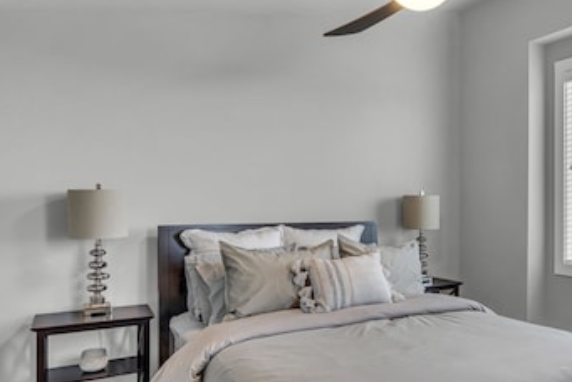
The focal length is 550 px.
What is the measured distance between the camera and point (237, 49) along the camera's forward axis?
152 inches

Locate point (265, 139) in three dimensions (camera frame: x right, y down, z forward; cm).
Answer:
(-12, -35, 393)

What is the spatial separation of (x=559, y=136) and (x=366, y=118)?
1.46m

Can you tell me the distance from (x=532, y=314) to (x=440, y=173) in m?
1.36

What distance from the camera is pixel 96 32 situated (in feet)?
11.7

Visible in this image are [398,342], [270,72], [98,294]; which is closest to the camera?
[398,342]

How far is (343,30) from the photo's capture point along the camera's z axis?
120 inches

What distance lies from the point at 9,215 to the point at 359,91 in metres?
2.41

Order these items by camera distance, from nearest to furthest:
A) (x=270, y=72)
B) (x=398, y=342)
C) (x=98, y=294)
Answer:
(x=398, y=342)
(x=98, y=294)
(x=270, y=72)

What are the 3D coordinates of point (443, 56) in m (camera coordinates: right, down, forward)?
(1.33, -1.14, 4.50)

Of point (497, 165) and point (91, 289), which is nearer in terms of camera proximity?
point (91, 289)

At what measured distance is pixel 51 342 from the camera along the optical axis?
344 centimetres

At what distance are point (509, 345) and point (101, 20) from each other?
9.71 feet

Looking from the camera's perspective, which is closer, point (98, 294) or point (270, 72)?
point (98, 294)

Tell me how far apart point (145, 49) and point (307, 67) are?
1090 mm

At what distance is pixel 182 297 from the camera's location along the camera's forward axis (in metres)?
3.61

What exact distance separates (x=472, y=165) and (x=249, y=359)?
2.90 meters

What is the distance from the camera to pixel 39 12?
3.46 metres

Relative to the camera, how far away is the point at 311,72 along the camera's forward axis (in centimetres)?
405

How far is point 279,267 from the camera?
10.1 ft

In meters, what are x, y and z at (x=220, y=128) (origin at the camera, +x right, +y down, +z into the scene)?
(-0.41, -0.42, 3.82)

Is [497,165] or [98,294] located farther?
[497,165]

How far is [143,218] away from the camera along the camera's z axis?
3622 mm
